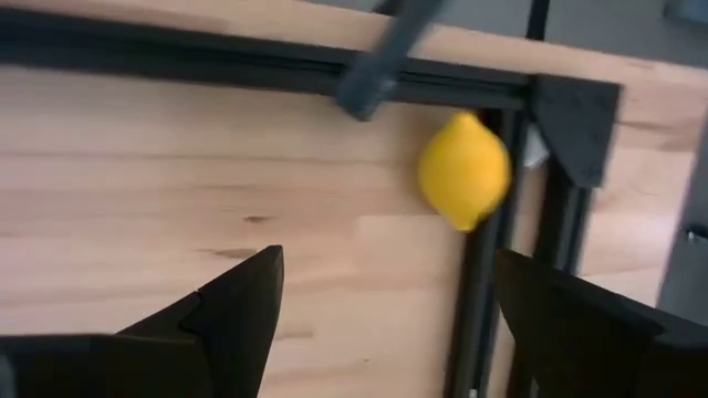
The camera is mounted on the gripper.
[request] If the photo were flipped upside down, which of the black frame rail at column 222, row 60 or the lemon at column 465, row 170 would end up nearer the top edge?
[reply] The lemon.
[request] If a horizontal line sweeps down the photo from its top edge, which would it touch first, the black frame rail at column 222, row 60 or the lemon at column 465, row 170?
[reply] The black frame rail.
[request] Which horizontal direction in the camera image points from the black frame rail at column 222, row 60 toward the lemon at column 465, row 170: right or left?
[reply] Right.
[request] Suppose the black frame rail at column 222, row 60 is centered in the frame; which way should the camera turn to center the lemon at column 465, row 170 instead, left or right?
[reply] Right.
